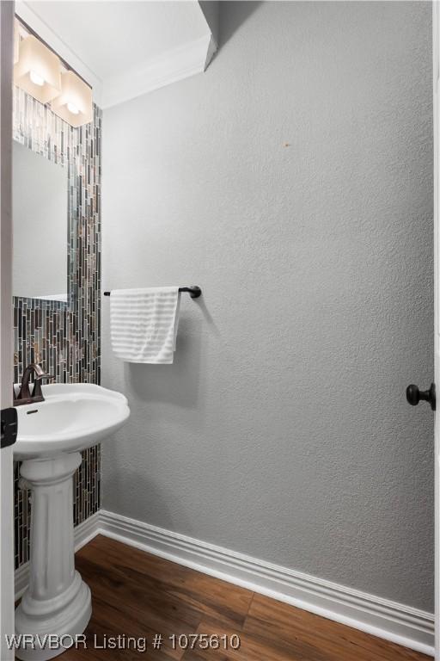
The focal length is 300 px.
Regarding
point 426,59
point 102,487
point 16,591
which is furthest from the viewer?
point 102,487

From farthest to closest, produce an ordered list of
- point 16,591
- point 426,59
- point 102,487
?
point 102,487, point 16,591, point 426,59

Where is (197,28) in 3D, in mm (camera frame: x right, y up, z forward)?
(-94, 1238, 1251)

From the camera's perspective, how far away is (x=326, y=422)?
1120 millimetres

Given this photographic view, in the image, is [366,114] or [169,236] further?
[169,236]

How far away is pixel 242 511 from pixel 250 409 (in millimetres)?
423

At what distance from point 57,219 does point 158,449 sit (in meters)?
1.13

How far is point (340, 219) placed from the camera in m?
1.09

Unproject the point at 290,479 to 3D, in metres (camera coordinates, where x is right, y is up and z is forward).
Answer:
(0.27, -0.57, 1.17)

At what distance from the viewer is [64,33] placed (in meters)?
1.31

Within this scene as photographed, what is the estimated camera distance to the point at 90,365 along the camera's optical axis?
1528 mm

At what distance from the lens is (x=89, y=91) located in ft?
4.38

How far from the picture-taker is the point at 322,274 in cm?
112

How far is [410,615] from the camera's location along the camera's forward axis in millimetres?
1004

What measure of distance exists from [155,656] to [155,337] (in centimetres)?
107

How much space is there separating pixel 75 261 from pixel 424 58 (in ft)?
4.98

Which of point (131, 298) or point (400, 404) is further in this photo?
point (131, 298)

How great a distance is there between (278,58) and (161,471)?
179 centimetres

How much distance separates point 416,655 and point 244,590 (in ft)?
1.91

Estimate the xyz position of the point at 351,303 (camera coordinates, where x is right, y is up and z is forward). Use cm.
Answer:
(47, 10, 108)

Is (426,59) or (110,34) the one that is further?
(110,34)

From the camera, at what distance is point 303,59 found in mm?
1142

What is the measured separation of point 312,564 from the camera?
3.74 feet
